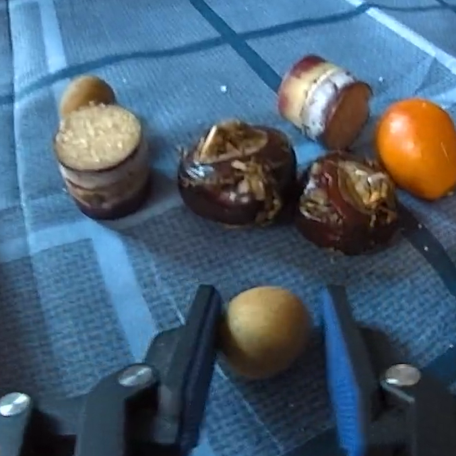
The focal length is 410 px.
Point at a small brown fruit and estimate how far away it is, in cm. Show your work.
Location: (265, 329)
Edges: (243, 291), (285, 369)
Span in pixels = √((285 - 243)² + (369 - 291)²) = 89 px
Actual span ≈ 2.4 cm
Distance from the camera = focal length × actual span / span in pixels = 410 × 2.4 / 89 = 11.1 cm
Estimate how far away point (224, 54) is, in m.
0.223
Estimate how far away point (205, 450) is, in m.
0.097
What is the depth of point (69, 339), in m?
0.114
